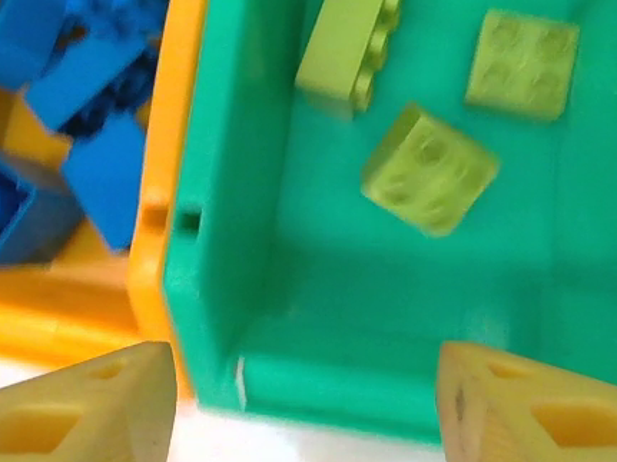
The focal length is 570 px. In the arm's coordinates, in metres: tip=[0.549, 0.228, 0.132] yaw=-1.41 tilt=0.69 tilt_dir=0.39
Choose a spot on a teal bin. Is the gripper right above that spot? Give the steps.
Teal bin: pixel (274, 281)
Where the gripper would land: (359, 324)
Offset right in the image ~ -0.031 m
Offset up in the image ~ 0.015 m
Image right, in the arm's axes = (cos(yaw), sin(yaw)) = (cos(-1.41), sin(-1.41)) = (0.160, -0.987)
Image up, in the arm's axes = (-sin(yaw), cos(yaw)) = (0.987, 0.160)
Move = offset right * image right + offset up * image up = -0.031 * (0.160, -0.987) + 0.015 * (0.987, 0.160) = (0.010, 0.033) m
New position = tip + move = (0.549, 0.228) + (0.010, 0.033) = (0.559, 0.261) m
Distance to move = sqrt(0.010**2 + 0.033**2) = 0.034 m
Lined up (within 0.02 m)? 0.034 >= 0.02, so no
